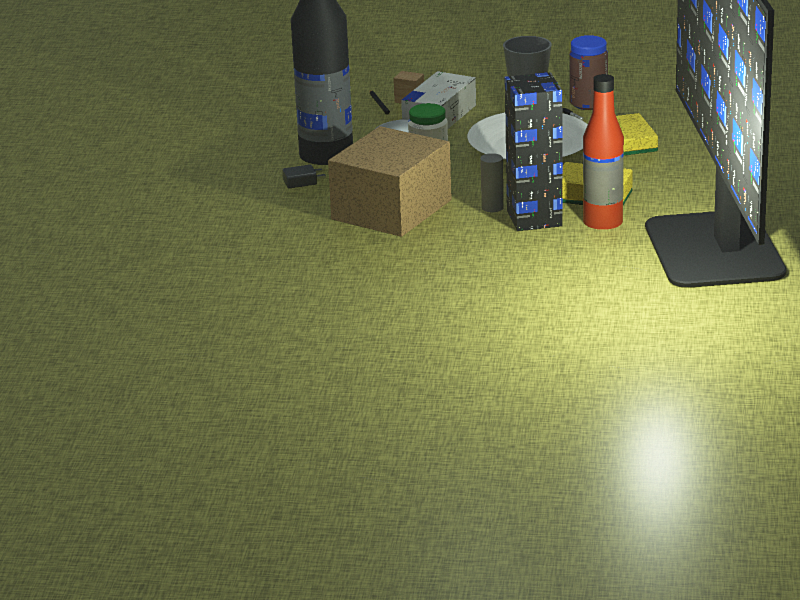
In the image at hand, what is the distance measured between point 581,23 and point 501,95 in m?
0.360

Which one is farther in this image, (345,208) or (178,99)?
(178,99)

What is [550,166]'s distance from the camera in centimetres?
333.5

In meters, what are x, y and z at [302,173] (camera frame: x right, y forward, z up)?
(-0.153, 3.535, 0.198)

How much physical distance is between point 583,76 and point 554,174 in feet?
1.446

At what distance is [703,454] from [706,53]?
0.686m

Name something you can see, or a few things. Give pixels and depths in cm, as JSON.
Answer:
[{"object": "box", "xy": [444, 95], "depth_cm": 371.4}, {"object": "plug", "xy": [301, 176], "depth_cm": 353.2}]

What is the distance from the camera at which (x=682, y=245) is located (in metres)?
3.292

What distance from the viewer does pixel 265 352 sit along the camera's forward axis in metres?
3.077

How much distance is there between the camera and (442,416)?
2.910m

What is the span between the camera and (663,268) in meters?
3.245

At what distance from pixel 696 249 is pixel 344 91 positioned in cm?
64.8

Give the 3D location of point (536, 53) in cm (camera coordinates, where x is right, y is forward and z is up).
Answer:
(22.5, 373.3, 40.7)

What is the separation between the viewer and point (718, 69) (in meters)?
3.150

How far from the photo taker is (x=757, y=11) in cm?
289.5

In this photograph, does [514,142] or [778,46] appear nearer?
[514,142]

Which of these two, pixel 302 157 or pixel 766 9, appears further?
pixel 302 157

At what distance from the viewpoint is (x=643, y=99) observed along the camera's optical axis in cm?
379.9
